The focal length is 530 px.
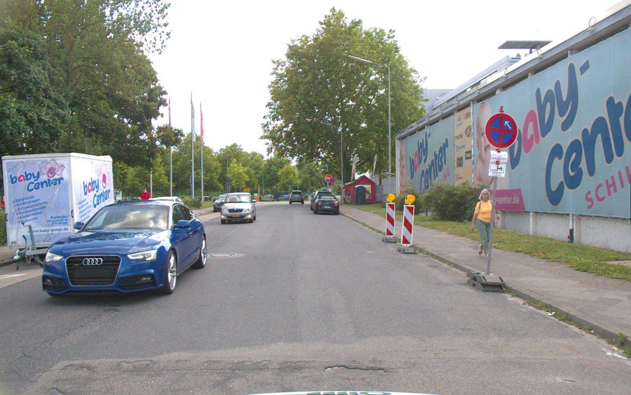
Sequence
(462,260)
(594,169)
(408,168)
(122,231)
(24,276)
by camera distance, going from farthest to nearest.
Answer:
(408,168)
(594,169)
(462,260)
(24,276)
(122,231)

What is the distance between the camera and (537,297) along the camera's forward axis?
798 cm

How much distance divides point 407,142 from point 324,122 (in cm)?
1779

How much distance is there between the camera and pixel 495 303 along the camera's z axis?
7.61 meters

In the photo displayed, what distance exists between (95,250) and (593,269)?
28.9ft

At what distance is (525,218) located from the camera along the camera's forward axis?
2603 cm

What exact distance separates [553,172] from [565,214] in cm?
171

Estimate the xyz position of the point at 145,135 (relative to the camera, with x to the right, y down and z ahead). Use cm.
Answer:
(-1903, -606, 5757)

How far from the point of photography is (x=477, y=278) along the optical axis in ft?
30.8

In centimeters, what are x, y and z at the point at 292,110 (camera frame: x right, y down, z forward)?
(-312, -874, 5836)

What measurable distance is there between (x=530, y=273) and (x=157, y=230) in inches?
268

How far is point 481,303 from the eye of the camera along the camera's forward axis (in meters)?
7.62

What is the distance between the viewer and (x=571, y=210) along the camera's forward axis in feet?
68.9

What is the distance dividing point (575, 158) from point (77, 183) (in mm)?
17711

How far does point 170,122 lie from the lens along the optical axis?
6090 centimetres

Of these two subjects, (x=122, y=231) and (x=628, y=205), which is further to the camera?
(x=628, y=205)

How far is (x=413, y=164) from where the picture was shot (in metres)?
48.5

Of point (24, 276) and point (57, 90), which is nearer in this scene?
point (24, 276)

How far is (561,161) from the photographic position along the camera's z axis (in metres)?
21.7

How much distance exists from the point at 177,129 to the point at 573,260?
1899 inches

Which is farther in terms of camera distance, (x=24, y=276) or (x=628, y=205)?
(x=628, y=205)

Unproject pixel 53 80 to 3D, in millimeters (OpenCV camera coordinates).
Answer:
(-15961, -6465, 31674)

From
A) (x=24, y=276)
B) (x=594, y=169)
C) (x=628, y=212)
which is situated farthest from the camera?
(x=594, y=169)
